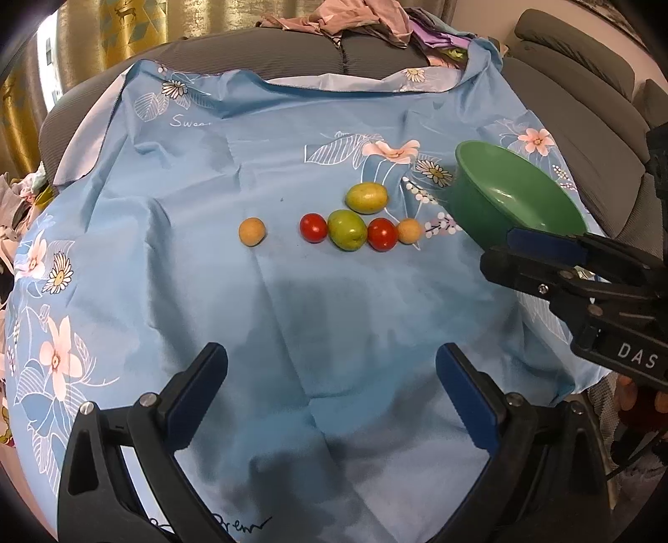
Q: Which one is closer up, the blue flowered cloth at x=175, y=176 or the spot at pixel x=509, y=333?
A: the spot at pixel x=509, y=333
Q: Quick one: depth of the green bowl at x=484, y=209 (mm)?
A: 207 mm
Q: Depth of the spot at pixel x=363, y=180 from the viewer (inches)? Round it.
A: 12 in
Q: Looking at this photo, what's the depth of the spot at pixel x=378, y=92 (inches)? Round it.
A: 20 in
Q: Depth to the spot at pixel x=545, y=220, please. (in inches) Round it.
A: 11 in
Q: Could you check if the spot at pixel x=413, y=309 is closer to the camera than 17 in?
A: yes
